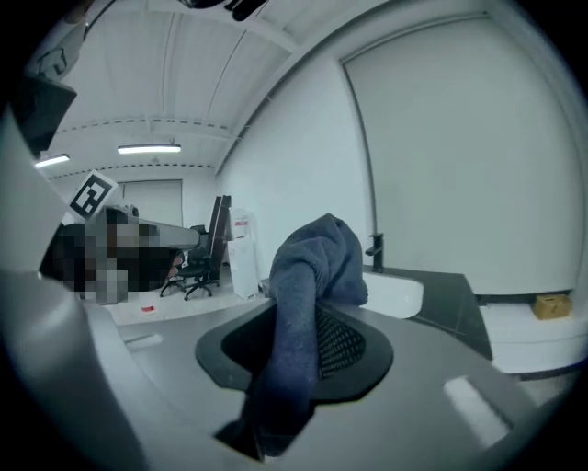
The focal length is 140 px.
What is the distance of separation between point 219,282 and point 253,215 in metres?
1.486

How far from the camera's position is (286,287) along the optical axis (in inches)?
3.45

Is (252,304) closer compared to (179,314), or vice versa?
(252,304)

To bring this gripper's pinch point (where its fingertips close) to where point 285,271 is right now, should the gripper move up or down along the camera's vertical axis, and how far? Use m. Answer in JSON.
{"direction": "up", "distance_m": 0.025}

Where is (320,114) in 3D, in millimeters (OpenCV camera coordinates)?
(174, -946, 893)

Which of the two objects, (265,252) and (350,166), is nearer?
(350,166)

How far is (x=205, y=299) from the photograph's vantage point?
5.432ft

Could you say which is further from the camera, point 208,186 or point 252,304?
point 208,186

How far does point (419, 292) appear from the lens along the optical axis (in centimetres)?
37.0

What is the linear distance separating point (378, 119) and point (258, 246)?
1861 millimetres

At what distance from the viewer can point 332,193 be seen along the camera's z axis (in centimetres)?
93.6

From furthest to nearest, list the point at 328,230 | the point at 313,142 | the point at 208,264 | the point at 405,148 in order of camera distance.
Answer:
the point at 208,264
the point at 313,142
the point at 405,148
the point at 328,230

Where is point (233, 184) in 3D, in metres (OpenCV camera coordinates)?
(-1.218, -0.912, 2.374)

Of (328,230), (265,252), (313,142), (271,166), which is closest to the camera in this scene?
(328,230)

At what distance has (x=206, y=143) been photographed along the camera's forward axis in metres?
2.187

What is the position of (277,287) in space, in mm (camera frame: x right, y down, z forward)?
(-14, 38, 90)

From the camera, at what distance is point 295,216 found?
1.238 meters

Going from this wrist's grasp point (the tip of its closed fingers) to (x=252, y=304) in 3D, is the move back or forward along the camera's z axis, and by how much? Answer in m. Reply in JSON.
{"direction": "back", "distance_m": 0.021}

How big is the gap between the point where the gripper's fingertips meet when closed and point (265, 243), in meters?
1.625

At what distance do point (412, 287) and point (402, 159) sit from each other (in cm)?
74.0

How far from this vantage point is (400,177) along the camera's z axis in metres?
0.707

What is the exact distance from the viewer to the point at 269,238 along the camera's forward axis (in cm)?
159.9

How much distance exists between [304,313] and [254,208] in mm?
1868

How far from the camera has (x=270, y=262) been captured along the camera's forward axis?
1650 millimetres

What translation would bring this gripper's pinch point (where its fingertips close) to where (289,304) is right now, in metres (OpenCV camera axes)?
(0.001, -0.007, -0.024)

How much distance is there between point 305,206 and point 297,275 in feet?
3.518

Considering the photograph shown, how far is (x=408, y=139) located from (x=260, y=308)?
3.537 feet
